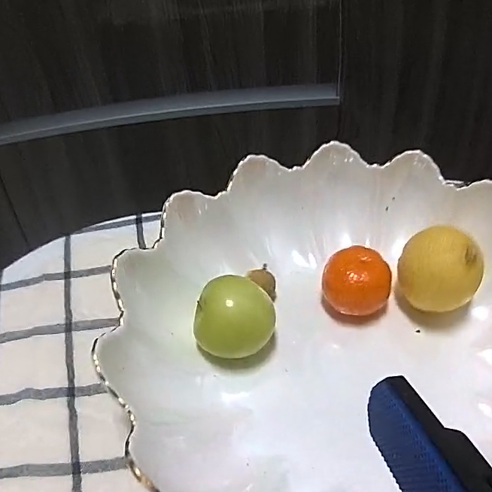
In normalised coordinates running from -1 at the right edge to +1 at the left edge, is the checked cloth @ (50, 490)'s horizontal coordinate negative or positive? positive
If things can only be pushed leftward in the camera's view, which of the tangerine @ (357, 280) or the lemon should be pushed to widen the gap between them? the tangerine
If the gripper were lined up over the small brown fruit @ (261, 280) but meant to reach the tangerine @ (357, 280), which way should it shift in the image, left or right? right
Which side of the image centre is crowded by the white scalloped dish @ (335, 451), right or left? right
